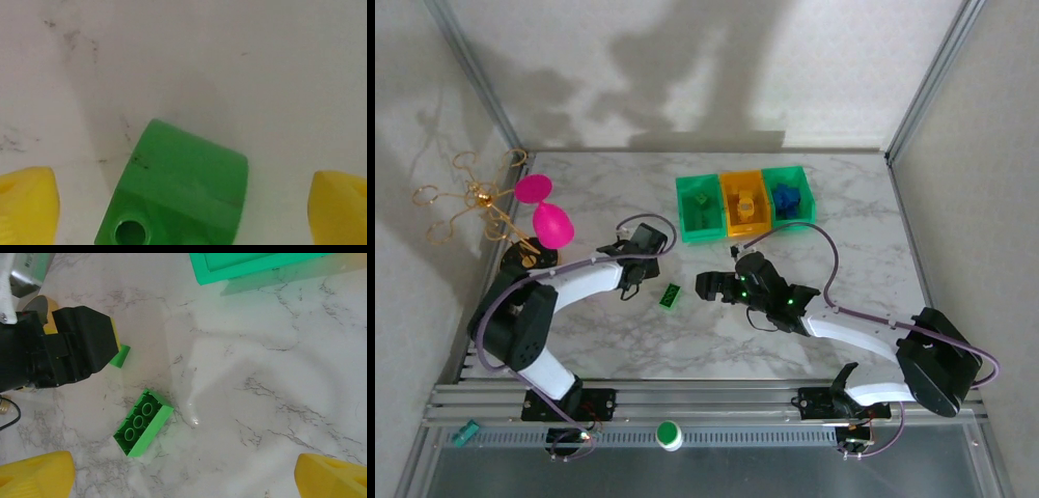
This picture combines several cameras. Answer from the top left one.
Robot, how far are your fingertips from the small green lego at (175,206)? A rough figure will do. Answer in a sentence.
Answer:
The fingertips are 5 mm from the small green lego at (175,206).
